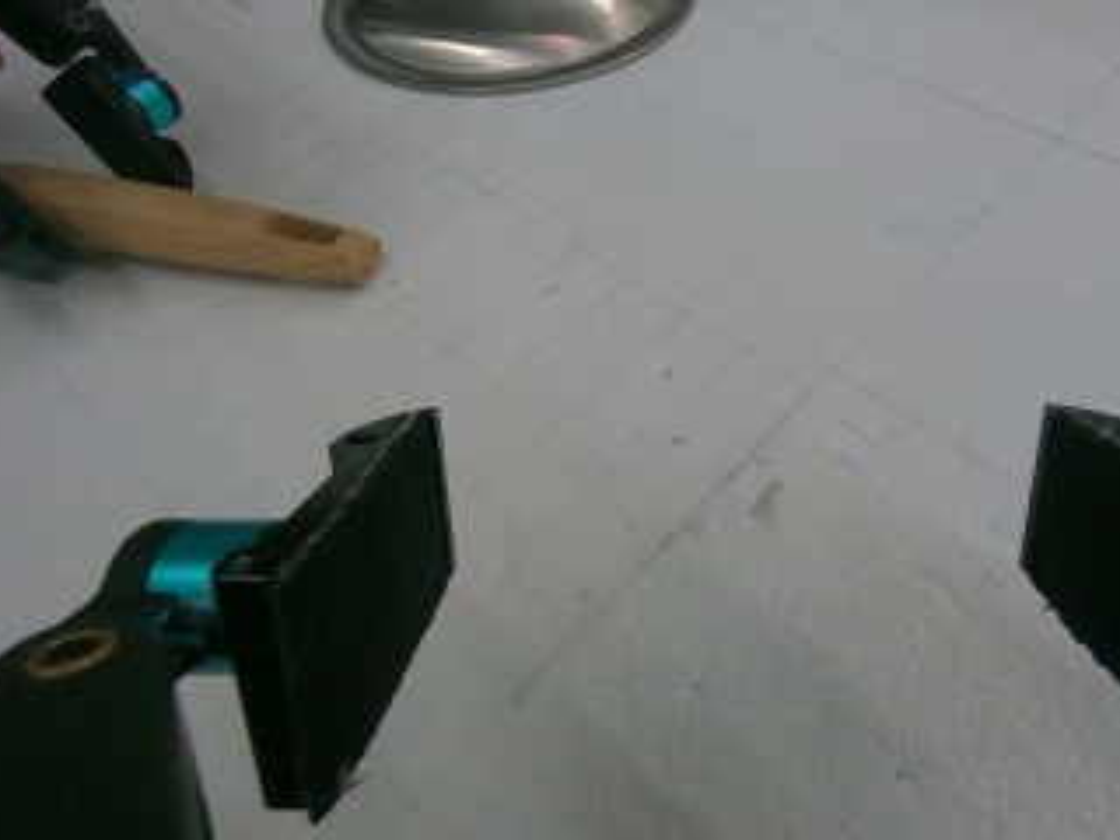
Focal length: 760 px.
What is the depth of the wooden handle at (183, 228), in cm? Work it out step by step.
Actual size ~ 1.8 cm
Endpoints: (178, 260), (189, 194)
Size in pixels = sqrt((189 - 178)**2 + (260 - 194)**2) = 67 px
Depth = focal length * actual size / size in pixels = 760 * 1.8 / 67 = 20.4 cm
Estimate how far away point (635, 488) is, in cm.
16.9
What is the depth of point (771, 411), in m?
0.181
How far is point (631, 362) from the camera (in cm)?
19.0
